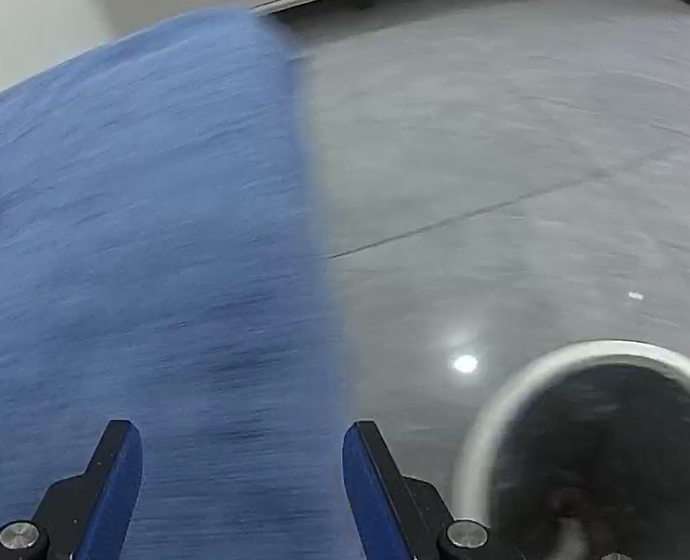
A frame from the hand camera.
[request] So how far away from us is the point at (588, 192) in this picture?
[reply] Roughly 86.1 cm
[request] Which has the larger depth value, the point at (86, 243) or the round bin at pixel (617, 486)?
[reply] The round bin at pixel (617, 486)
[request] How far into the scene is the point at (467, 128), counting from the camera?
[reply] Roughly 102.4 cm
